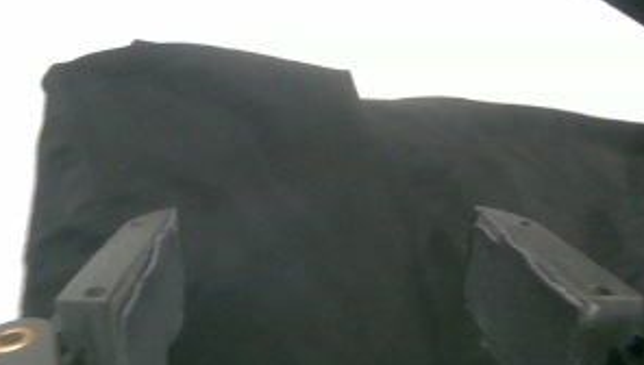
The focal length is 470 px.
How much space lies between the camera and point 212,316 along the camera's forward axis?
0.136m

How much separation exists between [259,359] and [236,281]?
0.028m

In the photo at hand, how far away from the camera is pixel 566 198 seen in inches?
9.57

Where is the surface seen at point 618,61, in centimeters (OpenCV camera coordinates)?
(21.6, -8.7, 37.1)

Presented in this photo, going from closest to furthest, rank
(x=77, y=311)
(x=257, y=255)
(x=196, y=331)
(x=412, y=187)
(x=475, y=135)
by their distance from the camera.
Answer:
(x=77, y=311) → (x=196, y=331) → (x=257, y=255) → (x=412, y=187) → (x=475, y=135)

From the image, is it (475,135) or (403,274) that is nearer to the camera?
(403,274)

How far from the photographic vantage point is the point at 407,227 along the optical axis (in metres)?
0.195

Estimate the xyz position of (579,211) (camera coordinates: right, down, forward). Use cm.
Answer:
(12.5, 1.5, 24.1)

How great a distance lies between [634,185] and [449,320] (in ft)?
0.515

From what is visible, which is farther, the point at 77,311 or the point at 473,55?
the point at 473,55

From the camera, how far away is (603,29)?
40.1 cm

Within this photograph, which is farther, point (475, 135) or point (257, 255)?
point (475, 135)

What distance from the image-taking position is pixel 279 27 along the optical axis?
26.1 centimetres

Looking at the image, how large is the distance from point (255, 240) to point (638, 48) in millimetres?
377

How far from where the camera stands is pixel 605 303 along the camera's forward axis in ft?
0.225

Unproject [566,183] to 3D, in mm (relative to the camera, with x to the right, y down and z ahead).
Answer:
(123, 1, 251)

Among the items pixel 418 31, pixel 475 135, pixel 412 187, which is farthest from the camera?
pixel 418 31

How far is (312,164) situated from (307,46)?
0.093m

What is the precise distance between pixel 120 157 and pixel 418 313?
120 millimetres

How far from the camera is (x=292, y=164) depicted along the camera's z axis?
0.617 feet

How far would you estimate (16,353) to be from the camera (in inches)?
2.24

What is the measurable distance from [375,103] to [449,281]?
0.095 m

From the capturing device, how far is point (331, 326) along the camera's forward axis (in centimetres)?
15.6
